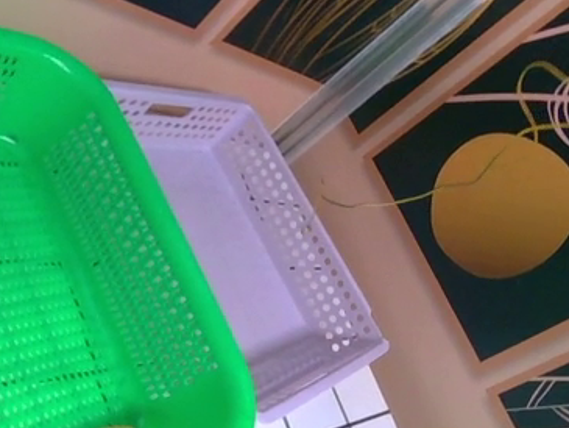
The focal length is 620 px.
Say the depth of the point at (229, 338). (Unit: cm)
47.5 cm.
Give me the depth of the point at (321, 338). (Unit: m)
0.711 m.
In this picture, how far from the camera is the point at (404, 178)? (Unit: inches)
33.1 in.
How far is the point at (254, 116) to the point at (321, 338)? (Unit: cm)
27.4 cm.
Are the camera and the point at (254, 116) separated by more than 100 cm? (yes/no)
No.
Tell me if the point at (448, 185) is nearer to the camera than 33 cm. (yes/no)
No.
